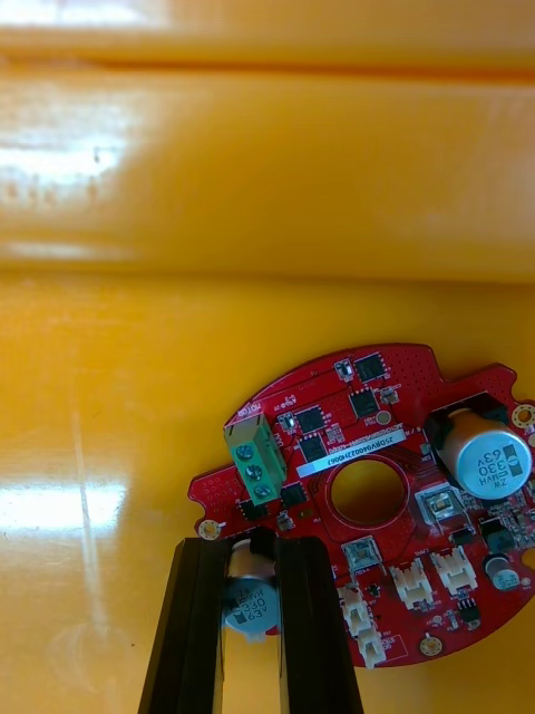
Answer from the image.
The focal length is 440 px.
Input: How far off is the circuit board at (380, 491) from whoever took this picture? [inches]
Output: approximately 4.5 in
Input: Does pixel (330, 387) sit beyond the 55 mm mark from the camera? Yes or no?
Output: yes
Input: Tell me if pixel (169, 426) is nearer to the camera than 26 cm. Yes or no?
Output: yes
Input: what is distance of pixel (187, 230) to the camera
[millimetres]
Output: approximately 97 mm
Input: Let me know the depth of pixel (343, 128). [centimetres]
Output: approximately 9.1 cm
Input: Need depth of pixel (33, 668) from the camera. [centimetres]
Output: approximately 14.2 cm
